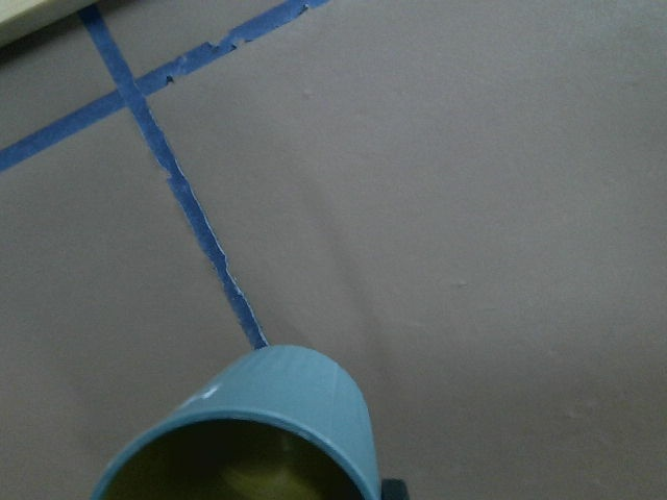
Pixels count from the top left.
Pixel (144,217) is 0cm above the work surface.
